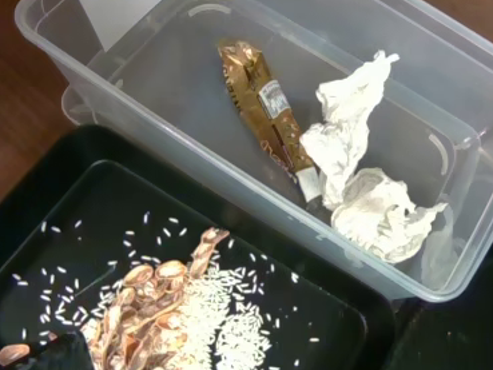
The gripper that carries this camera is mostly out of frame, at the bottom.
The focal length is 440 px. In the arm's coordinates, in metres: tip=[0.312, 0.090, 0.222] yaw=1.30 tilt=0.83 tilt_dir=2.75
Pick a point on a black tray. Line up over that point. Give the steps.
Black tray: pixel (98, 183)
Spot straight below the gripper: (258, 362)
Gap right in the image ≈ -0.130 m
Gap up in the image ≈ 0.127 m
Image right, in the arm's axes = (cos(yaw), sin(yaw)) = (cos(1.30), sin(1.30)) = (0.267, 0.964)
Image up, in the arm's axes = (-sin(yaw), cos(yaw)) = (-0.964, 0.267)
Move = gap right · image right + gap up · image up = -0.130 · (0.267, 0.964) + 0.127 · (-0.964, 0.267) = (-0.157, -0.091) m
New position = tip + move = (0.312, 0.090) + (-0.157, -0.091) = (0.155, -0.001) m
Distance to move = √((-0.157)² + (-0.091)²) = 0.181 m
Lined up before moving (within 0.02 m)? 0.181 ≥ 0.02, so no
